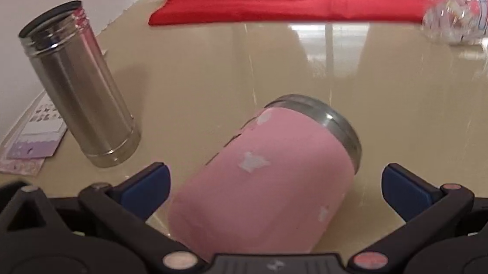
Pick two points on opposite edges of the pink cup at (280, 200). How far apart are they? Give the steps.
Real size ≈ 7.6 cm
Endpoints: (226, 143), (319, 241)
Size in the image = √((319 − 226)² + (241 − 143)²) = 135 px
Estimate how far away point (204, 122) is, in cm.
31.2
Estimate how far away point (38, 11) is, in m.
0.376
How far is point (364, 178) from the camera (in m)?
0.243
